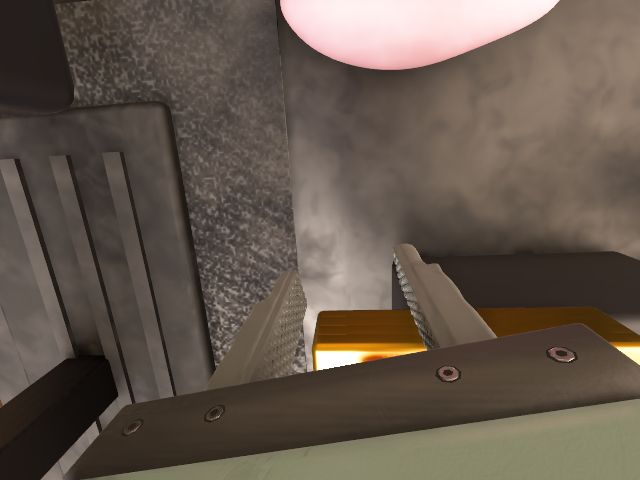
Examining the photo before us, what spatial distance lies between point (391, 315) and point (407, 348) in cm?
2.9

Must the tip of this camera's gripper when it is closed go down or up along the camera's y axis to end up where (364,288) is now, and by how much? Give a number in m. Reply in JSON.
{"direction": "down", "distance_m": 0.027}

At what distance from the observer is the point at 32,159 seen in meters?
0.282

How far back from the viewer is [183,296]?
1.010 ft

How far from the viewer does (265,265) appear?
1.010 feet

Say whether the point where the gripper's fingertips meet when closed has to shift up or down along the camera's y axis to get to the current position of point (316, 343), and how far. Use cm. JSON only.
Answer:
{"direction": "down", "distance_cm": 3.1}

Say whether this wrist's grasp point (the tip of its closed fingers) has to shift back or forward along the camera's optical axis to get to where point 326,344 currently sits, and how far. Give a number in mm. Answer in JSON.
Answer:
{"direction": "back", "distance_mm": 25}

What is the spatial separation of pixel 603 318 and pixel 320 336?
5.87 inches

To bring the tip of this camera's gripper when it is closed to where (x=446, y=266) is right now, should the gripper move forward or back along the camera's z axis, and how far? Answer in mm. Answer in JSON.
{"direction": "forward", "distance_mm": 81}

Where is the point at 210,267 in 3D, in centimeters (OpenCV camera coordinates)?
(-10.9, 2.7, 31.3)

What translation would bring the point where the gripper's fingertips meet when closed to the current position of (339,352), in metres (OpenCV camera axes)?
(-0.007, 0.034, -0.027)

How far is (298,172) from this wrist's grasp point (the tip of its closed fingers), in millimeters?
137

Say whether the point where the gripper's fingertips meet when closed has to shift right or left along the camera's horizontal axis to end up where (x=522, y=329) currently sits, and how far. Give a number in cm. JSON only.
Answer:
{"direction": "right", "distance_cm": 8.7}

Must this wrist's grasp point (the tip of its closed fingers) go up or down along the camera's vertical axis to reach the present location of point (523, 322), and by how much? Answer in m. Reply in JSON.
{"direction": "down", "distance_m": 0.022}

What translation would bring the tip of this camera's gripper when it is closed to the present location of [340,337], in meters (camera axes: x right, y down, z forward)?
(-0.006, 0.029, -0.021)

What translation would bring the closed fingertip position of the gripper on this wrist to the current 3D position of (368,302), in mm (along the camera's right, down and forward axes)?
(32, 41, 133)

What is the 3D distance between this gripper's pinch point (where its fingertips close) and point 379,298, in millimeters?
142

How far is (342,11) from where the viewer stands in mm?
190

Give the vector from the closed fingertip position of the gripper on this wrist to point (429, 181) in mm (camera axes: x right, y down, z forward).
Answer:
(81, -74, 96)
